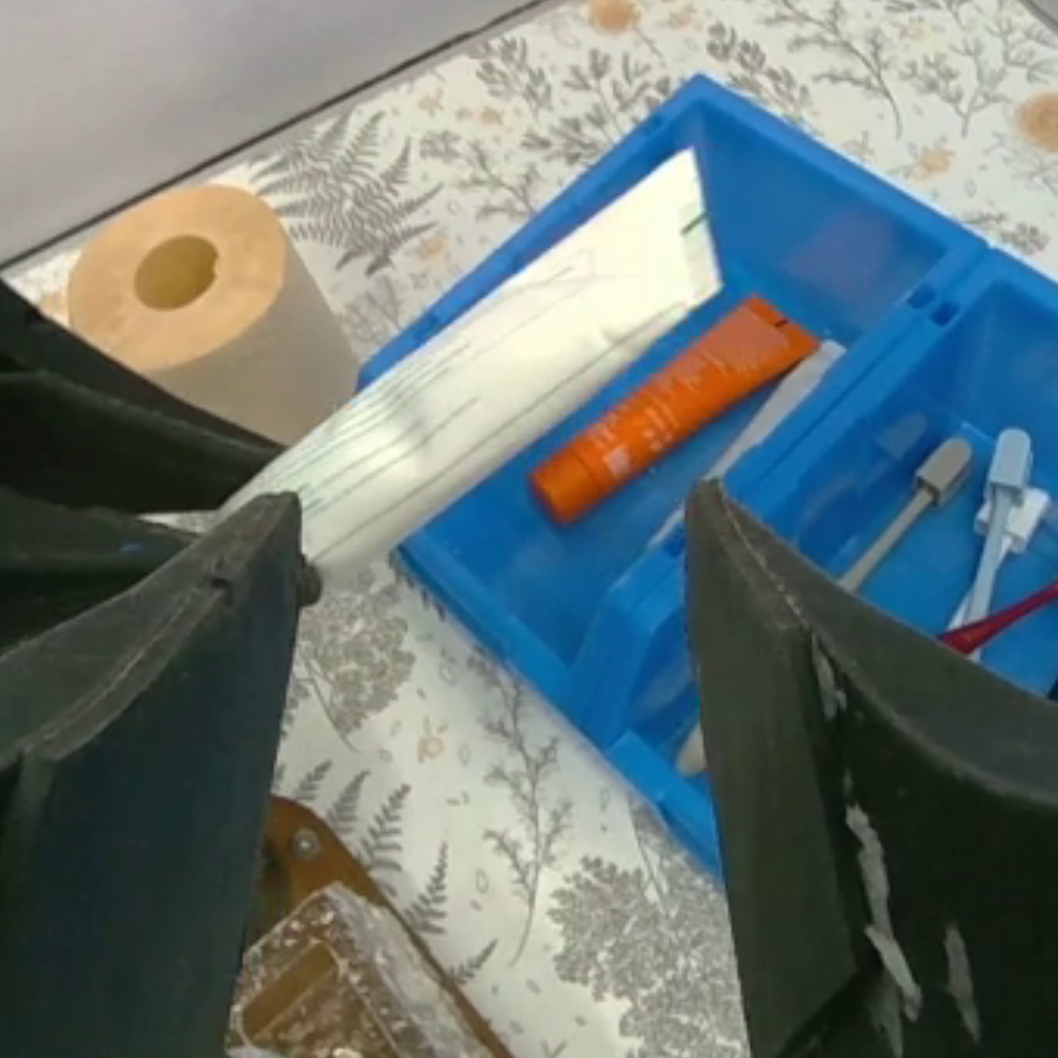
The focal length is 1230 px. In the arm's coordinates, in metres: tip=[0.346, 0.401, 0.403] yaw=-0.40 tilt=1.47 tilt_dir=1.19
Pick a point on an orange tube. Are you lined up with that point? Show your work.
Orange tube: at (754, 346)
Spot straight below the gripper: (703, 970)
Error right in the picture ~ 0.047 m
Error up in the picture ~ 0.260 m
Picture right, in the arm's axes = (cos(yaw), sin(yaw)) = (cos(-0.40), sin(-0.40)) = (0.921, -0.389)
Picture up, in the arm's axes = (-sin(yaw), cos(yaw)) = (0.389, 0.921)
Move = error right * picture right + error up * picture up = 0.047 * (0.921, -0.389) + 0.260 * (0.389, 0.921) = (0.144, 0.221) m
New position = tip + move = (0.346, 0.401) + (0.144, 0.221) = (0.490, 0.622) m
Distance to move = sqrt(0.144**2 + 0.221**2) = 0.264 m
Lined up (within 0.02 m)? 0.264 >= 0.02, so no
